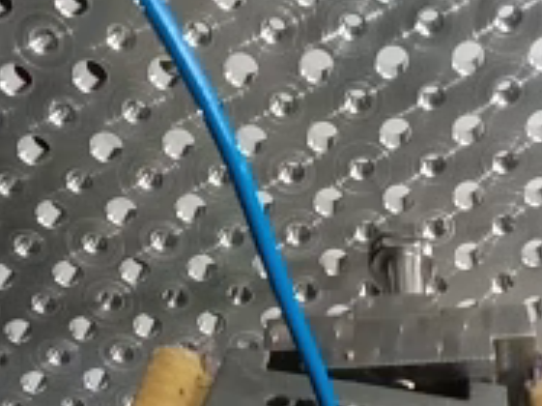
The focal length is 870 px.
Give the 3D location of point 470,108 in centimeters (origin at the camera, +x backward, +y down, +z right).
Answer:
(-24.1, -2.7, 5.6)

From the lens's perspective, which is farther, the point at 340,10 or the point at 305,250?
the point at 305,250

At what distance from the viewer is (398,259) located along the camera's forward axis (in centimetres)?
25.6

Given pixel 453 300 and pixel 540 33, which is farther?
pixel 453 300

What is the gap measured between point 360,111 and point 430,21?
3.1 cm

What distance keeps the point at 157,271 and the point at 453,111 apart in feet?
0.342

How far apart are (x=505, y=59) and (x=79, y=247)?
0.459ft

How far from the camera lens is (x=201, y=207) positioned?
268 mm

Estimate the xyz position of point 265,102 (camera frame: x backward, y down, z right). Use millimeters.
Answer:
(-248, -28, -1)

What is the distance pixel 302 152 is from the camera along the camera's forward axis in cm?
25.4

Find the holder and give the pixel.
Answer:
(436, 326)

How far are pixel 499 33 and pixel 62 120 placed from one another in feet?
0.410

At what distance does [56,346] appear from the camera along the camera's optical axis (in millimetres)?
295

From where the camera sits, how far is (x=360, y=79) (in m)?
0.242

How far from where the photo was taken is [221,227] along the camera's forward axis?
0.269 m

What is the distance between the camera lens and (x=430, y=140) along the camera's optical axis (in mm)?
247

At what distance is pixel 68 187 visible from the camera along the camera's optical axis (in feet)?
0.880
